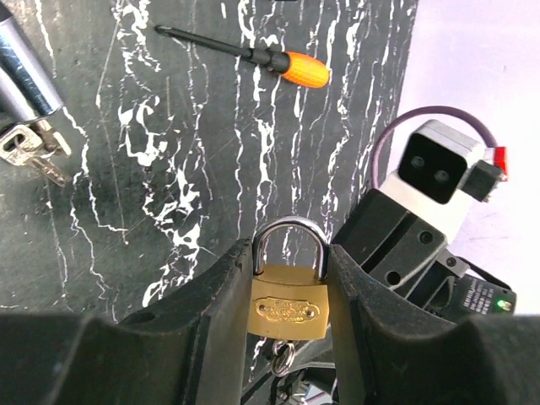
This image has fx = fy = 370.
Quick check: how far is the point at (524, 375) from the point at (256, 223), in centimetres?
35 cm

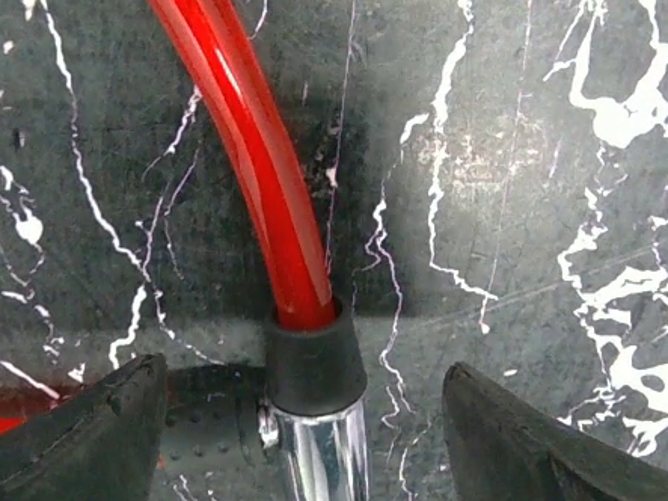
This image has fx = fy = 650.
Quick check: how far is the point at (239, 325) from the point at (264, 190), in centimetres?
5 cm

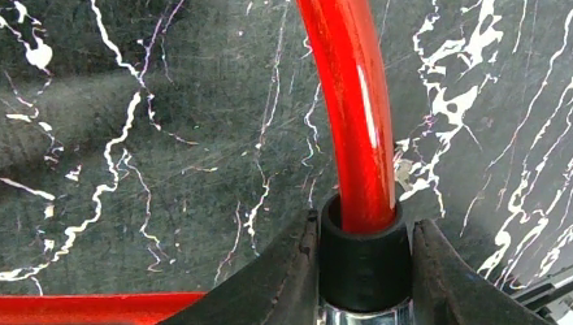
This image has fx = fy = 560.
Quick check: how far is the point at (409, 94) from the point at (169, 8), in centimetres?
11 cm

